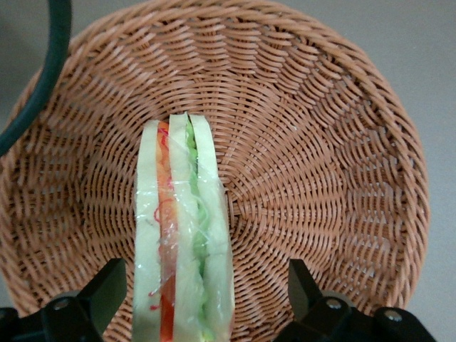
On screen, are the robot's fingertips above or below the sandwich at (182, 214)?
below
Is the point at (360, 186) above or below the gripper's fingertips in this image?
above
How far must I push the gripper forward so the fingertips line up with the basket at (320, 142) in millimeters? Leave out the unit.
67
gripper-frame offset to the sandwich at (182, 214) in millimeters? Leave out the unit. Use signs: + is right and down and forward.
(-13, -33, -10)
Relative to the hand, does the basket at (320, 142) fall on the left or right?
right
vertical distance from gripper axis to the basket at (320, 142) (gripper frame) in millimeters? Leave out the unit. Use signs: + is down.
-67
